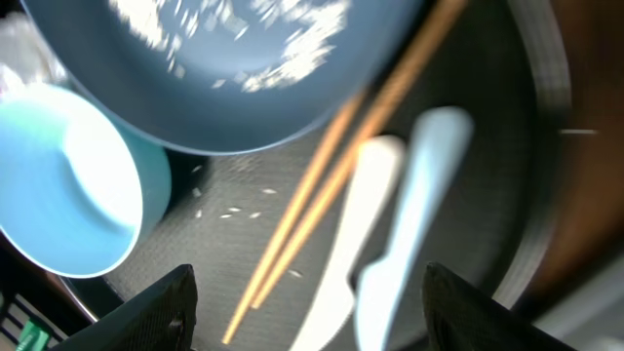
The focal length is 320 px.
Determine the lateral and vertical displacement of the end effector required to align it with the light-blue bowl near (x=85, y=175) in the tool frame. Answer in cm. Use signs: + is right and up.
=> -16.9, -2.8
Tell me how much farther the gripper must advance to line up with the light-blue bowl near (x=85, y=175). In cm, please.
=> 14.1
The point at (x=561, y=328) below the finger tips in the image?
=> yes
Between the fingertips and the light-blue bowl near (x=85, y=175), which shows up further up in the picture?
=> the light-blue bowl near (x=85, y=175)
